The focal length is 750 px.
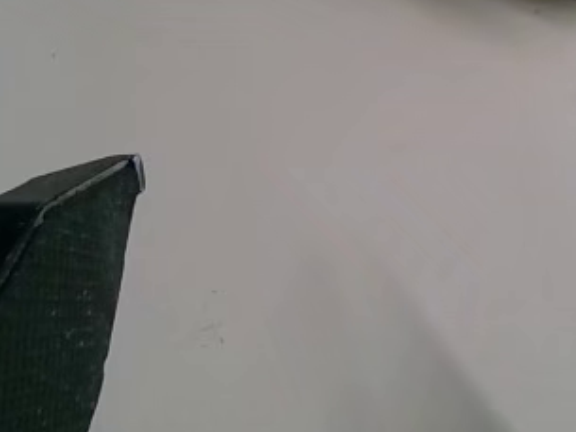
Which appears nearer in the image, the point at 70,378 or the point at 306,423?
the point at 70,378

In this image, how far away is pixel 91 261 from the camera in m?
0.09

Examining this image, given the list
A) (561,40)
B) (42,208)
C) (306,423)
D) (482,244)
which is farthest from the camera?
(561,40)

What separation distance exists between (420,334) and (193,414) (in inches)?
1.75

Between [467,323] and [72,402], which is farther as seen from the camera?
[467,323]

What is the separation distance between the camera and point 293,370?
5.48 inches

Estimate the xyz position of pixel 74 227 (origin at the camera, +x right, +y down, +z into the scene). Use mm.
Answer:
(-23, 1, 85)

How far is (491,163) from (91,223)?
12.3 centimetres

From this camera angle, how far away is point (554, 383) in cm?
13.6

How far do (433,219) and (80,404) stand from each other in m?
0.10

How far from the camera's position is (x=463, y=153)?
0.19 meters

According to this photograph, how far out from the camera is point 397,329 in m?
0.15

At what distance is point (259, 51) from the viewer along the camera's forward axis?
0.750ft

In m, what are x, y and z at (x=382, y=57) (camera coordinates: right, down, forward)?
(0.029, -0.050, 0.228)

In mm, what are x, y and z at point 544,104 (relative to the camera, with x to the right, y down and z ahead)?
(75, -32, 210)

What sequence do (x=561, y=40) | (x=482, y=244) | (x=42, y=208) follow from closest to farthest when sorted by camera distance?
1. (x=42, y=208)
2. (x=482, y=244)
3. (x=561, y=40)

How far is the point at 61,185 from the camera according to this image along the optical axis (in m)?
0.09

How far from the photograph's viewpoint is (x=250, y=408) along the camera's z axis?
13.3 cm

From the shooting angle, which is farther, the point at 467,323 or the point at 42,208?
the point at 467,323

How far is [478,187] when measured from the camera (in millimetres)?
179
